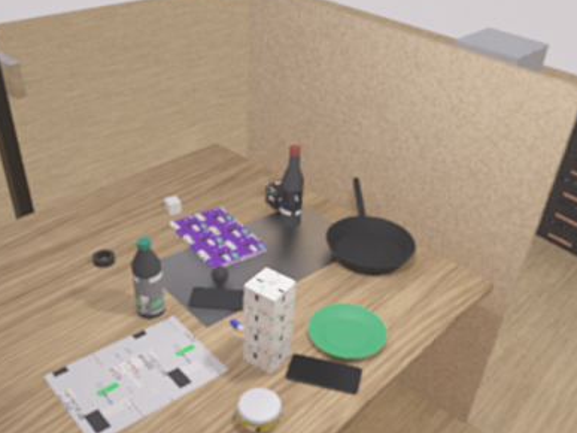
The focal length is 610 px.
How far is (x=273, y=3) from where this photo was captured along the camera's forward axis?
193.7 cm

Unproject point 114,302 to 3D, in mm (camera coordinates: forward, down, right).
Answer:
(1413, 199, -402)

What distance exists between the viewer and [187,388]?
120.4 cm

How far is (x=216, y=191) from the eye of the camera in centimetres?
185.7

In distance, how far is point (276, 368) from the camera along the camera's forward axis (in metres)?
1.26

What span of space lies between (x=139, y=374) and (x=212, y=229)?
53.0 cm

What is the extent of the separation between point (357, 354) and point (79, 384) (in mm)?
568

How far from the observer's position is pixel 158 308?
136.6 centimetres

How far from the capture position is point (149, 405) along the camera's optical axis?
1.17 meters

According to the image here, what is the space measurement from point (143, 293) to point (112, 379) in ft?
0.66

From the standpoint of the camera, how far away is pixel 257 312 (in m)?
1.19

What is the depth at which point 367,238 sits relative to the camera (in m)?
1.69

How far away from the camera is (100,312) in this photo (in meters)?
1.38

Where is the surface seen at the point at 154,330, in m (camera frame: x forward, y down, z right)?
(1.340, 0.252, -0.295)

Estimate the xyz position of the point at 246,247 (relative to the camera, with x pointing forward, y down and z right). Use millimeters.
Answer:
(1608, 82, -109)
